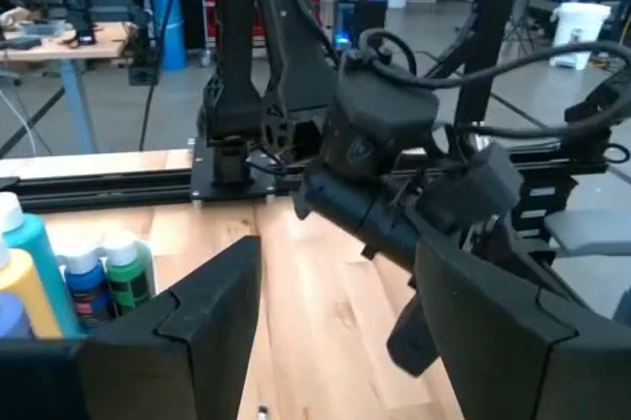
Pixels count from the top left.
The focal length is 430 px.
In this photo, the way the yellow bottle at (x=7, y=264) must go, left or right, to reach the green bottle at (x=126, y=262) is right.
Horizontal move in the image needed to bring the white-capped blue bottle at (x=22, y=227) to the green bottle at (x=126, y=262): right.
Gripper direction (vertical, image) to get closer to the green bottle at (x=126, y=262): down.
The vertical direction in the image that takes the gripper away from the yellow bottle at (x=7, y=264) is up.
